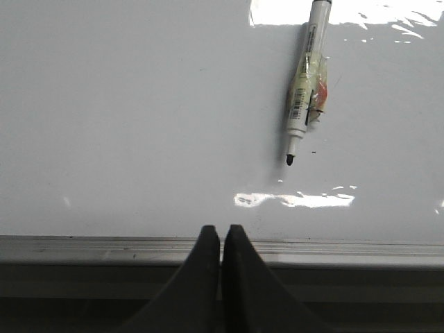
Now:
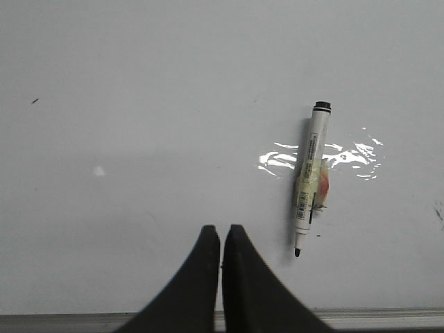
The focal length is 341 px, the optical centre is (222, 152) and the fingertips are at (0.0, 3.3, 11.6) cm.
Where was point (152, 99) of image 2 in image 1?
out of view
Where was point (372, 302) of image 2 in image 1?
[377, 234]
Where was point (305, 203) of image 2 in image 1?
[302, 100]
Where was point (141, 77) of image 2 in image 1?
out of view
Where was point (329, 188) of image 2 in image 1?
[328, 97]
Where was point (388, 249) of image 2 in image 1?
[393, 171]
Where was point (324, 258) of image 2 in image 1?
[320, 178]
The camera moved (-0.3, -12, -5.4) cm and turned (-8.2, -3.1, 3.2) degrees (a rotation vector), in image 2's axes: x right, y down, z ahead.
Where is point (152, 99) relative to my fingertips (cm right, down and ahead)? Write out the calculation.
In image 1: out of view, so can't triangulate
Depth ≈ 32.4 cm
Right of the camera = (x − centre x) × depth ÷ focal length = (152 − 222) × 32.4 ÷ 341 = -6.7 cm
Down from the camera = (y − centre y) × depth ÷ focal length = (99 − 152) × 32.4 ÷ 341 = -5.0 cm
From the fingertips = (right, down, depth) − fingertips = (-6.7, -5.0, 32.4) − (0.0, 3.3, 11.6) = (-6.7, -8.3, 20.8) cm
Would the fingertips close on that exact spot? no
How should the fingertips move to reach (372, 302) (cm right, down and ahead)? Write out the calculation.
In image 1: (377, 234)
Lens distortion: small
With the camera's turn undone = (377, 234) rotated by (8.2, 3.1, -3.2) degrees = (399, 176)
Shift in y = 176 − 302 = -126 px
Pixels from centre = 176 − 152 = 24 px
Depth = (focal length × move down − pixels from centre × move ahead) ÷ shift = (341 × (-12) − 24 × (-5.4)) ÷ (-126) = (-4092 − (-129.6)) ÷ (-126) = -3962.4 ÷ (-126) = 31.4 cm
Right of the camera ≈ 13.7 cm
Down from the camera ≈ 13.7 cm
From the fingertips = (right, down, depth) − fingertips = (13.7, 13.7, 31.4) − (0.0, 3.3, 11.6) = (13.7, 10.4, 19.8) cm
Would the fingertips close on that exact spot? no
